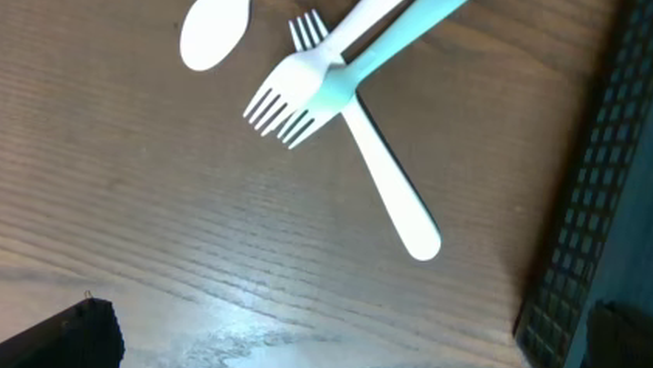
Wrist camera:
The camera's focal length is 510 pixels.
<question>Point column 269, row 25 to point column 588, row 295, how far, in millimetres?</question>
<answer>223 mm</answer>
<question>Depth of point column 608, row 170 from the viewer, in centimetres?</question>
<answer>25.3 cm</answer>
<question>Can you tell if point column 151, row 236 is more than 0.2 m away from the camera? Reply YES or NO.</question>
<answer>YES</answer>
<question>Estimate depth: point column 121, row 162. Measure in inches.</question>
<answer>11.8 in</answer>
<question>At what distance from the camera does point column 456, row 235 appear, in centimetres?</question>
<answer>30.7 cm</answer>
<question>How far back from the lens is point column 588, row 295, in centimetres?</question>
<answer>23.0 cm</answer>
